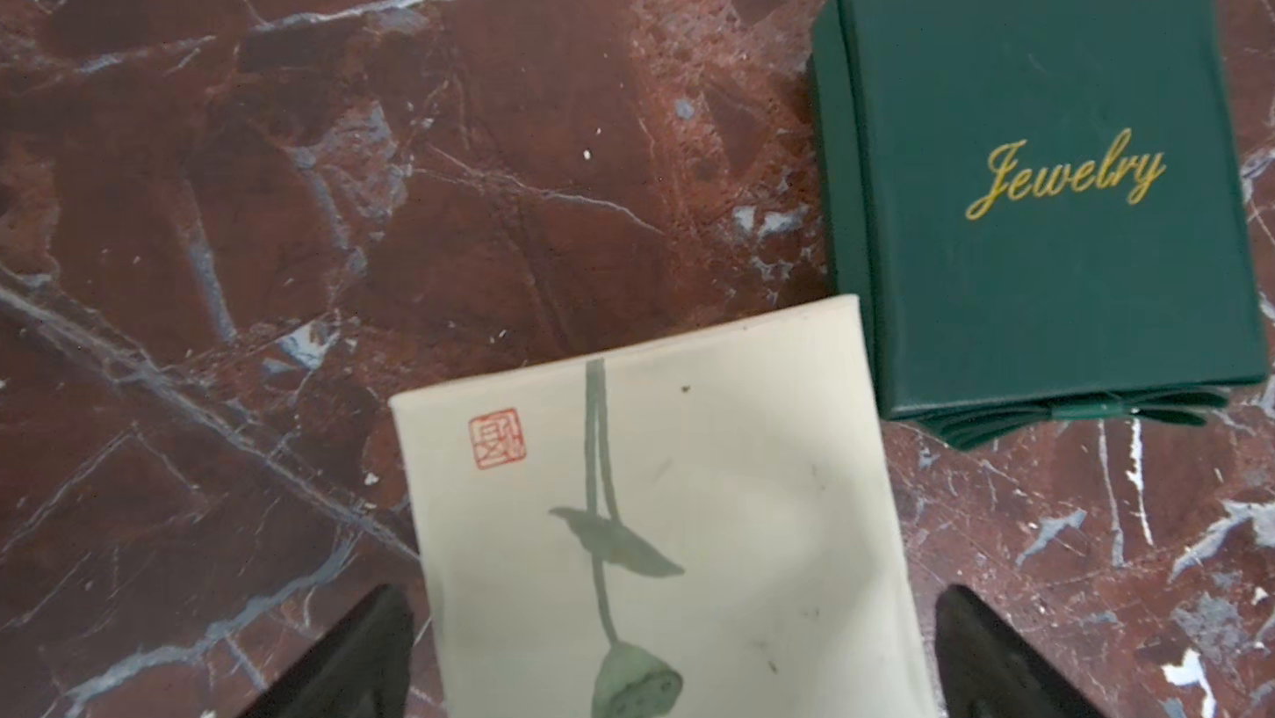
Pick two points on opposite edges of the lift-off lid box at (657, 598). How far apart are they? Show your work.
Actual span ~ 8.5 cm
Edge pixels: (437, 644), (903, 548)
Span in pixels = sqrt((903 - 437)**2 + (644 - 548)**2) = 476 px
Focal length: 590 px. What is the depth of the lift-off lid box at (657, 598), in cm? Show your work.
Depth = focal length * actual span / span in pixels = 590 * 8.5 / 476 = 10.5 cm
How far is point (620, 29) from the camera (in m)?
0.152
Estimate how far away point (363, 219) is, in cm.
14.2
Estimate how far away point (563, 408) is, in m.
0.107
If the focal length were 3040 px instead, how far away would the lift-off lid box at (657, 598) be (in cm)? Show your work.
Depth = focal length * actual span / span in pixels = 3040 * 8.5 / 476 = 54.3 cm
